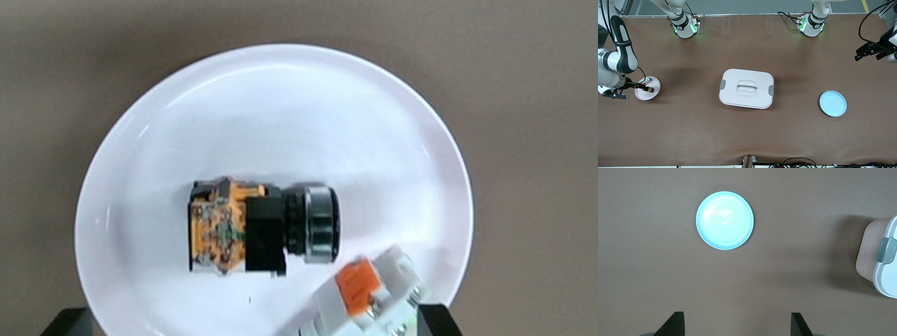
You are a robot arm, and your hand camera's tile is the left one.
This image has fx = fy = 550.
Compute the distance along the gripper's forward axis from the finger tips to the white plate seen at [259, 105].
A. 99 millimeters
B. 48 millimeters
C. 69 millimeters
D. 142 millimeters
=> A.
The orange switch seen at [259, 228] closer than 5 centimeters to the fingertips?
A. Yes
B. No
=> B.
